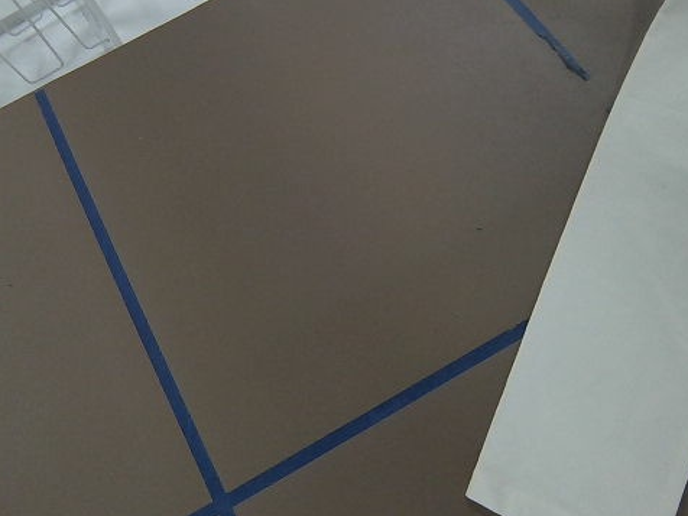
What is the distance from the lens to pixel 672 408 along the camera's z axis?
455 millimetres

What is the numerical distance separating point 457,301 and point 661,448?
161mm

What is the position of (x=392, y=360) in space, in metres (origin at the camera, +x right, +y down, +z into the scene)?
(0.034, 0.073, 0.483)

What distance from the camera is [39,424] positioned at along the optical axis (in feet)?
1.600

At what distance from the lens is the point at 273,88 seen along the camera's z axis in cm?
57.5

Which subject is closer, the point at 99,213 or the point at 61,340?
the point at 61,340

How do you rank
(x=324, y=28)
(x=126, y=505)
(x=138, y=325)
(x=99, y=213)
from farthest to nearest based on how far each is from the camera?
(x=324, y=28), (x=99, y=213), (x=138, y=325), (x=126, y=505)

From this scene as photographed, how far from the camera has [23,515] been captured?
46.6 cm

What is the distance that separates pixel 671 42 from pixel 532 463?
357 mm

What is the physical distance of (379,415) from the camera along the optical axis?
1.543 feet

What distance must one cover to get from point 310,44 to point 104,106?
0.190m

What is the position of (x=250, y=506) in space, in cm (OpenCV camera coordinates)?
(-6.3, 16.8, 45.6)

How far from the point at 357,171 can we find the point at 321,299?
111mm

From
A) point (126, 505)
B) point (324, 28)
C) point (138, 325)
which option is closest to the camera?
point (126, 505)

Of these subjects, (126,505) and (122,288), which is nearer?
(126,505)

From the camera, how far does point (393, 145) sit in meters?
0.545

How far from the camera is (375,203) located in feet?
1.731

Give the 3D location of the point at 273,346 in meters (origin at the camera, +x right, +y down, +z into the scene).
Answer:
(-0.052, 0.065, 0.494)

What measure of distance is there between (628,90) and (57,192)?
475mm

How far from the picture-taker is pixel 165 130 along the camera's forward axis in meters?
0.570

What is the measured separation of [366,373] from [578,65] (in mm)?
306

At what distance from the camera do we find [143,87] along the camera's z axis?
1.929ft

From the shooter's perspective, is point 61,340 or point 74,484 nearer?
point 74,484
